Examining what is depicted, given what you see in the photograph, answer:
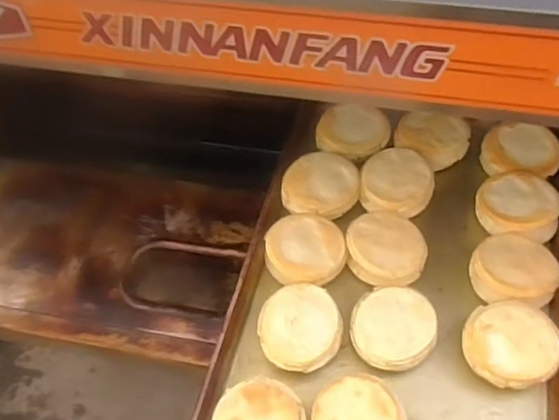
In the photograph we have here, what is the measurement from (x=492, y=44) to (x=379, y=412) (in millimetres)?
397

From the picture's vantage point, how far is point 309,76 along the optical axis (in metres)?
0.552

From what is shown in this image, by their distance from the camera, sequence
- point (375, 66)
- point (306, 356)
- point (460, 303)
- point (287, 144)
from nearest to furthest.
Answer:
point (375, 66) → point (306, 356) → point (460, 303) → point (287, 144)

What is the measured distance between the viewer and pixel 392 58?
0.515m

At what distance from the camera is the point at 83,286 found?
786 millimetres

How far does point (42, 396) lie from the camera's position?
162.0 centimetres

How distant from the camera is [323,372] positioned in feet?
2.330

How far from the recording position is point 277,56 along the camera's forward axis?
542 millimetres

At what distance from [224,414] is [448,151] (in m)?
0.475

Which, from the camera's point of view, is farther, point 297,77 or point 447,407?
point 447,407

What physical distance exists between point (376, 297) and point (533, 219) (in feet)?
0.766

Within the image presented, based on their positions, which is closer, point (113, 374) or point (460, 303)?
point (460, 303)

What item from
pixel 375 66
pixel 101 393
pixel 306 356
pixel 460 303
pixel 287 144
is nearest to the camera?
pixel 375 66

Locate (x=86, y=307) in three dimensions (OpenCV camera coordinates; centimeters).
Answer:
(-25.7, 13.0, 76.6)

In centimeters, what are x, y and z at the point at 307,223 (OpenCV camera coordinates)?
(3.7, 1.8, 76.4)

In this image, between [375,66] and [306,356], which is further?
[306,356]

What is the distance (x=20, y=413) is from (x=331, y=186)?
4.163 ft

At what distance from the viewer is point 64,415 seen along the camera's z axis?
1574 mm

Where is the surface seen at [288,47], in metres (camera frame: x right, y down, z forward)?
(0.008, -0.150, 0.531)

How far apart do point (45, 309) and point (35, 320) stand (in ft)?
0.060

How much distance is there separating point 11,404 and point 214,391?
47.50 inches

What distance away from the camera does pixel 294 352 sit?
678mm

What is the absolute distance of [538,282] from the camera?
698 mm
